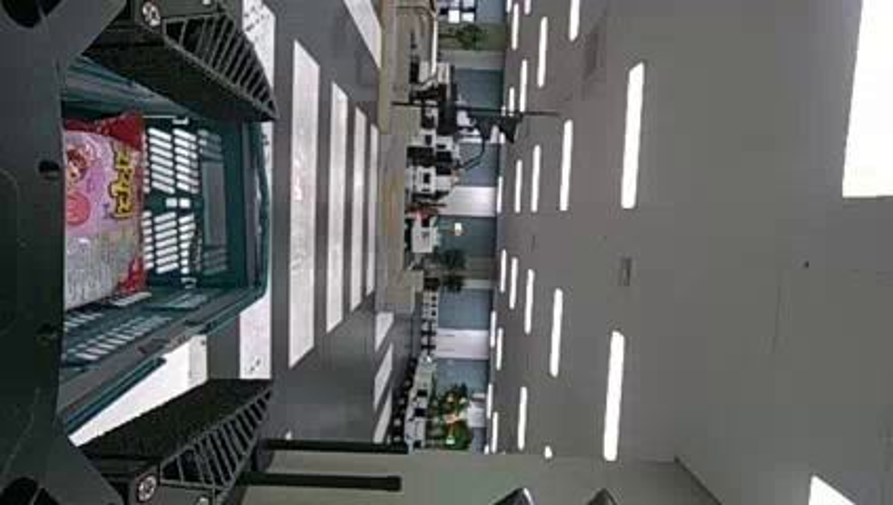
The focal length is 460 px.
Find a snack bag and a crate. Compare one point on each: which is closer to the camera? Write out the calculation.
Snack bag: at (104, 144), depth: about 39.3 cm
Crate: at (205, 215), depth: about 48.5 cm
Depths: 39.3 < 48.5
Closer to the camera: snack bag
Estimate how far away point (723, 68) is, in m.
2.75
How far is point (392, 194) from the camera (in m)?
7.14
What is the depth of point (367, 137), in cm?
555.3
